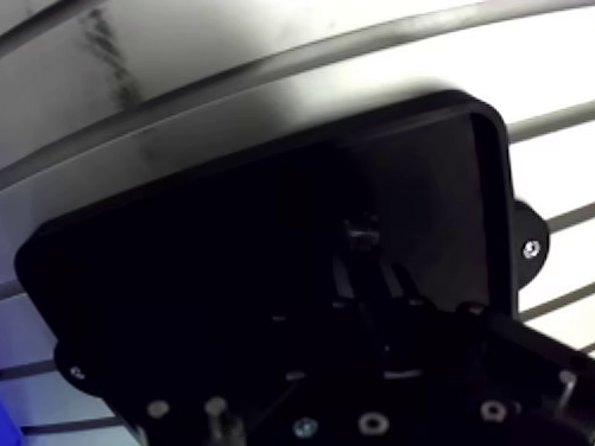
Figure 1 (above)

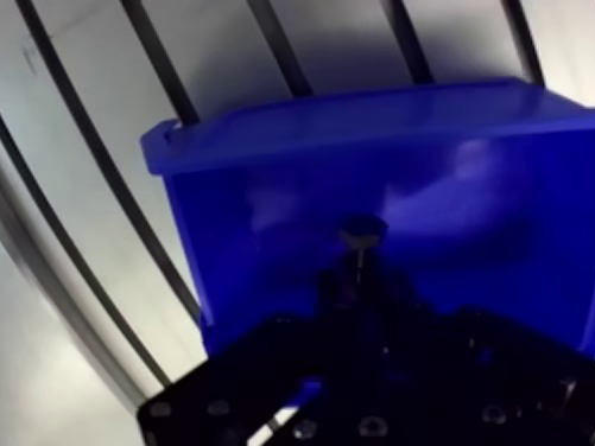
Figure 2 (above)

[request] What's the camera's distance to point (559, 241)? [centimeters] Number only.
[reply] 17.1
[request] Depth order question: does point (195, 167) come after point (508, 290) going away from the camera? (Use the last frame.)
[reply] No
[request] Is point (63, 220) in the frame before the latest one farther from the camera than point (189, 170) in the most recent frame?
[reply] Yes
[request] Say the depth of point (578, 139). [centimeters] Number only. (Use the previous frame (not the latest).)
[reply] 17.0
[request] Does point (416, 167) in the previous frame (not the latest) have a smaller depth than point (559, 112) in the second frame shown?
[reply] No
